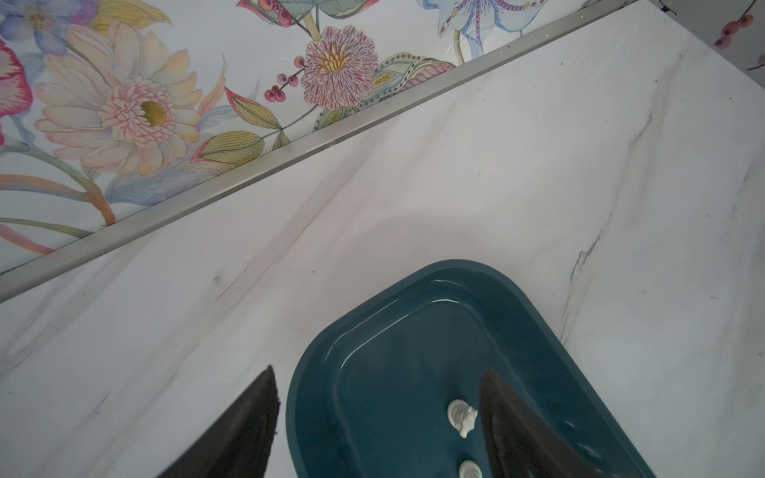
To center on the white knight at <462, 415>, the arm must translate right.
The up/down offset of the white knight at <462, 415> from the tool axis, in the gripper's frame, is 4.4in down.
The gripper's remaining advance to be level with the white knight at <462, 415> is 2.2in.
